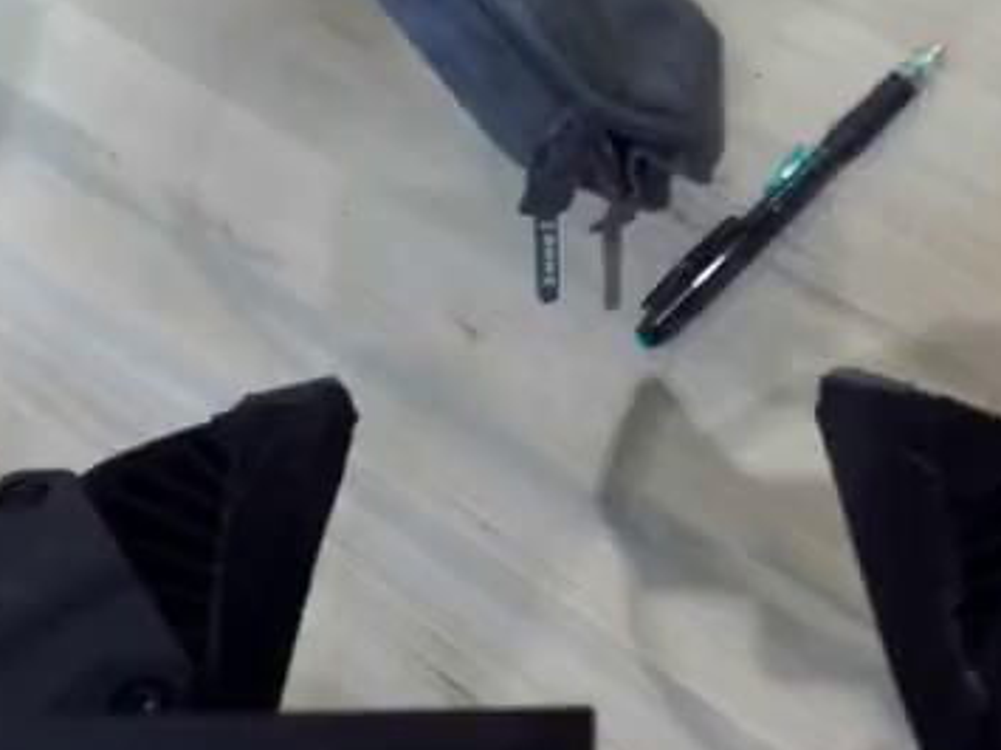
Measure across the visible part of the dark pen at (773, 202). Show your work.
Actual size ~ 14.0 cm
Edges: (638, 338), (927, 49)
Size in the image = sqrt((927 - 638)**2 + (338 - 49)**2) = 409 px
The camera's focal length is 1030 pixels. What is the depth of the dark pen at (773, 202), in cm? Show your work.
Distance from the camera = focal length * actual size / size in the image = 1030 * 14.0 / 409 = 35.3 cm
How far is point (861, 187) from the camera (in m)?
0.36
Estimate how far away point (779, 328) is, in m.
0.37
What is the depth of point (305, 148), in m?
0.42
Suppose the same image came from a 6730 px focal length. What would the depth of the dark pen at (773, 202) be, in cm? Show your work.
Distance from the camera = focal length * actual size / size in the image = 6730 * 14.0 / 409 = 230.4 cm
